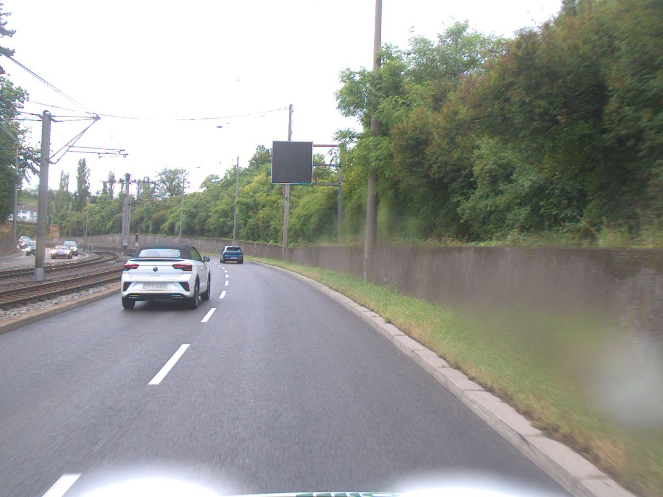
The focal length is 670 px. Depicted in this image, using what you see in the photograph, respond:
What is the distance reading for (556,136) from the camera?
31.7 feet

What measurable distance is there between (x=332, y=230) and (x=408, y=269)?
24.9 m

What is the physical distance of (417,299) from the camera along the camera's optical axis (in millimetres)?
15028

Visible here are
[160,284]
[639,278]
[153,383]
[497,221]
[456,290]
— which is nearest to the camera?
[639,278]

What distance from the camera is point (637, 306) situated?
6709 mm

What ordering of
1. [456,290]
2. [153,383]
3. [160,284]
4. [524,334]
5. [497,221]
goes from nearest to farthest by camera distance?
[153,383], [524,334], [456,290], [160,284], [497,221]

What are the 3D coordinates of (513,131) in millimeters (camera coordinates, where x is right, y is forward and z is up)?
(2865, 10592, 1748)

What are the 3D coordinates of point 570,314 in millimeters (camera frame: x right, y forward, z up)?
(2864, 8114, -753)

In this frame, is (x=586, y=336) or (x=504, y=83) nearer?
(x=586, y=336)

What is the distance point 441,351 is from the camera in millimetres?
9015

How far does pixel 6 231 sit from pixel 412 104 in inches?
2419

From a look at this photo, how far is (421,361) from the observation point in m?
8.95

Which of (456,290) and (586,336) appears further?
(456,290)

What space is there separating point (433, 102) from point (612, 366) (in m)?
15.3

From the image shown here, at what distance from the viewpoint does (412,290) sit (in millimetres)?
16472

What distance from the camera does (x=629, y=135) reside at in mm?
10273

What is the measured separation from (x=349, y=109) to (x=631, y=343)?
17.2 m

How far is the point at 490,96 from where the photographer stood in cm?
986

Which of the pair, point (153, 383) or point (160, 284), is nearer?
point (153, 383)

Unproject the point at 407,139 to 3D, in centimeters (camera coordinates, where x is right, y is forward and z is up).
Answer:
(191, 1685, 262)

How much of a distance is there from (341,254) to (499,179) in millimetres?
14507

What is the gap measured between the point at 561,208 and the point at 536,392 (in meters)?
7.74

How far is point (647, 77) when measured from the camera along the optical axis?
891 cm
